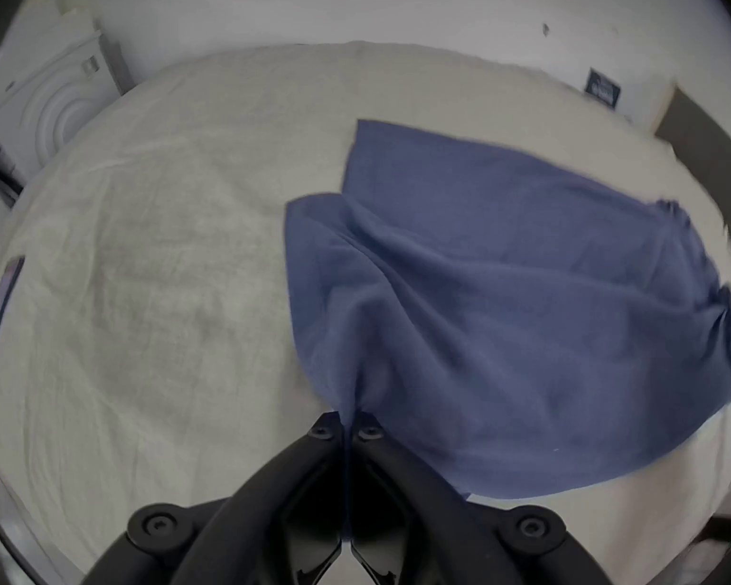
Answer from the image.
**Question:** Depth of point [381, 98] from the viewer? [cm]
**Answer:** 29.6 cm.

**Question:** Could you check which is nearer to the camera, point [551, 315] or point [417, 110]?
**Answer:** Point [551, 315].

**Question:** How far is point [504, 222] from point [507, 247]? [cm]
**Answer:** 2.5 cm.

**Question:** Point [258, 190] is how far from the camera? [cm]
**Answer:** 20.4 cm.

